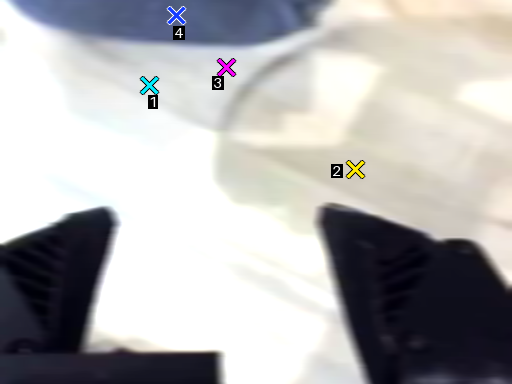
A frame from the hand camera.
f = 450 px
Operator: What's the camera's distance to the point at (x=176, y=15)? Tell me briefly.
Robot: The camera is 29.2 centimeters from the point at (x=176, y=15).
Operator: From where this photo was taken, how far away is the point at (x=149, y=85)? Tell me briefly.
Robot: 36.5 centimeters or so.
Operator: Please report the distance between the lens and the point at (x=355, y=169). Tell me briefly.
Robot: Close to 36.6 centimeters.
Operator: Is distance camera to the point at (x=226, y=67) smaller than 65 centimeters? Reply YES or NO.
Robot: YES.
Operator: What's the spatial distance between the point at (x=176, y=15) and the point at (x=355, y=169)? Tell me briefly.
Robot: It comes to 17.8 centimeters.
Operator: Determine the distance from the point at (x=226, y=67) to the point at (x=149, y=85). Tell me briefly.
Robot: Approximately 6.6 centimeters.
